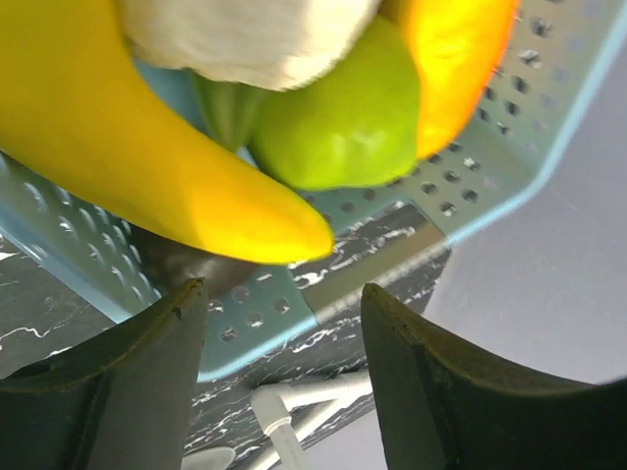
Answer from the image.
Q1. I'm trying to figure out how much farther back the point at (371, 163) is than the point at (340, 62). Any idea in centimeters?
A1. 2.4 centimetres

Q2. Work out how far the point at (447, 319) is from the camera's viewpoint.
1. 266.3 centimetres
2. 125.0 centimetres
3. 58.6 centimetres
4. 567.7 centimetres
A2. 3

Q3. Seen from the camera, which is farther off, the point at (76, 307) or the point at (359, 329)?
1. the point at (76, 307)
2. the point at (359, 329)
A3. 2

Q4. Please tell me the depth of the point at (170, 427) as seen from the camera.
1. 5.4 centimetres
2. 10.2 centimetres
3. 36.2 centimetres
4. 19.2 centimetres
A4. 2

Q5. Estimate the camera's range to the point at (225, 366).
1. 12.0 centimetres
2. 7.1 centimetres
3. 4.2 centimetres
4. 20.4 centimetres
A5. 4

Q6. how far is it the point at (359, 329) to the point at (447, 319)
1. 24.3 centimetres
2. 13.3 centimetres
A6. 2

